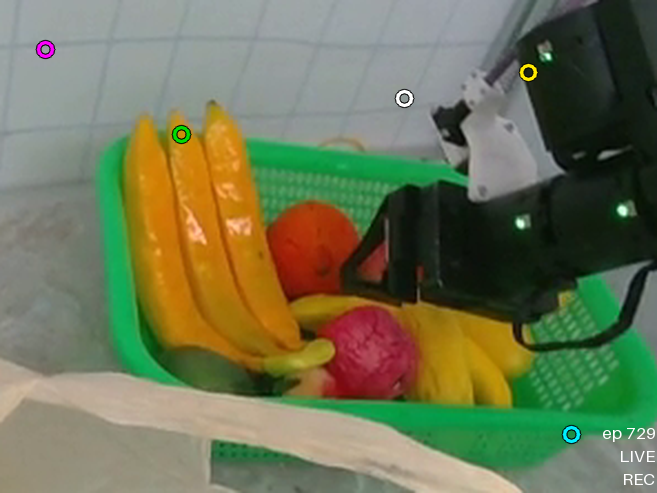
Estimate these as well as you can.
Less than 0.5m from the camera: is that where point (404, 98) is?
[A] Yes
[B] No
B
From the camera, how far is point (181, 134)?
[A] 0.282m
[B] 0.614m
B
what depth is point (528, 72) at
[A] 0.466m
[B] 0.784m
A
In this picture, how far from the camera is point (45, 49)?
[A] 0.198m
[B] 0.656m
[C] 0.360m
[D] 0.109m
B
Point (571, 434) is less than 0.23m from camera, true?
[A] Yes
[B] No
B
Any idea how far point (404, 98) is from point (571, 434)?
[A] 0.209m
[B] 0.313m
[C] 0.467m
C
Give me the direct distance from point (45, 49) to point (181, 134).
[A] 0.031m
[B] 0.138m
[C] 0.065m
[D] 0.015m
B
